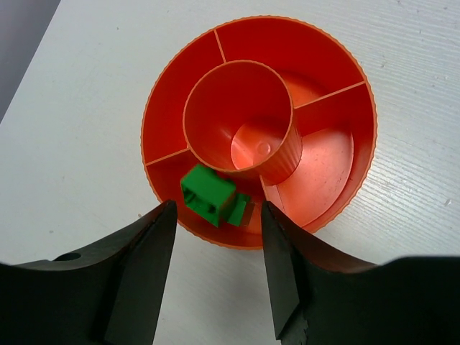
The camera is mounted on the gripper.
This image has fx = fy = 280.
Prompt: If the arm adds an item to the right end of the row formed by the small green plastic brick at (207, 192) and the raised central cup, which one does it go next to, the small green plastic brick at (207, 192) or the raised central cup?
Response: The raised central cup.

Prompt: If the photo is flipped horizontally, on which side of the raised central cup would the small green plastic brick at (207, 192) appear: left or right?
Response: Right.

